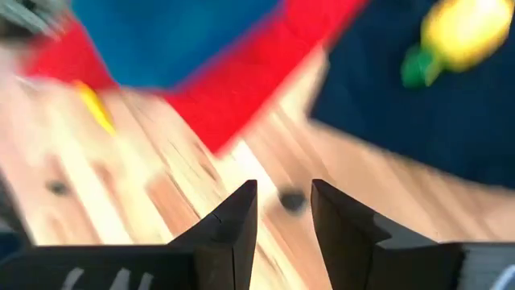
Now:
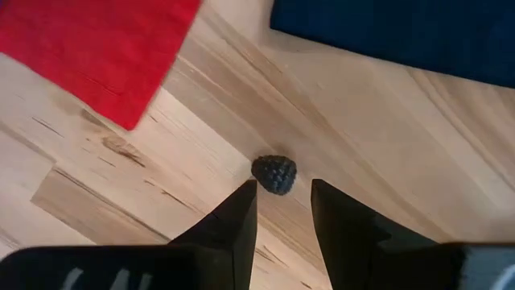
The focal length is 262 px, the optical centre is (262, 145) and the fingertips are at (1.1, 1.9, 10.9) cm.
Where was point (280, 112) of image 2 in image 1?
[304, 166]
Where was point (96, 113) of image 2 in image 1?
[202, 145]
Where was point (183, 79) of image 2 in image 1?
[257, 139]
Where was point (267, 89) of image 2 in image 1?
[300, 153]
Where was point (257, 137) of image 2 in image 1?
[288, 178]
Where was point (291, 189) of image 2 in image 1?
[301, 218]
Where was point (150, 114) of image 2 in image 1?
[232, 155]
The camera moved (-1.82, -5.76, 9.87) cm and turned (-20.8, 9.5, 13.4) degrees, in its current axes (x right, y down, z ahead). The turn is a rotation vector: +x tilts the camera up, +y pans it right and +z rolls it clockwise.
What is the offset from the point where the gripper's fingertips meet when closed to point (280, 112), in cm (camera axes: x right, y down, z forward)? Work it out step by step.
In image 1: (304, 166)
Lens distortion: small
With the camera's turn undone = (304, 166) rotated by (20.8, -9.5, -13.4) degrees = (253, 64)
Disparity in y = 64 - 112 = -48 px
Pixels from centre = 64 - 145 = -81 px
Depth = (focal length · move down - pixels from centre · move ahead) / disparity = (262 · (-5.76) - (-81) · 9.87) / (-48) = (-1509.12 - (-799.47)) / (-48) = -709.65 / (-48) = 14.8 cm
Right of the camera = (x - centre x) · depth / focal length = (280 - 262) · 14.8 / 262 = 1.0 cm
Down from the camera = (y - centre y) · depth / focal length = (112 - 145) · 14.8 / 262 = -1.9 cm
Offset = (right, down, depth) - fingertips = (1.0, -1.9, 14.8) - (1.1, 1.9, 10.9) = (-0.1, -3.8, 3.9) cm
Between the fingers? no
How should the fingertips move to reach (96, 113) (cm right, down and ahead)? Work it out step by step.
In image 1: (202, 145)
Lens distortion: small
With the camera's turn undone = (202, 145) rotated by (20.8, -9.5, -13.4) degrees = (139, 65)
Disparity in y = 65 - 113 = -48 px
Pixels from centre = 65 - 145 = -80 px
Depth = (focal length · move down - pixels from centre · move ahead) / disparity = (262 · (-5.76) - (-80) · 9.87) / (-48) = (-1509.12 - (-789.6)) / (-48) = -719.52 / (-48) = 15.0 cm
Right of the camera ≈ -9.7 cm
Down from the camera ≈ -1.9 cm
Offset = (right, down, depth) - fingertips = (-9.7, -1.9, 15.0) - (1.1, 1.9, 10.9) = (-10.8, -3.8, 4.1) cm
Between the fingers? no
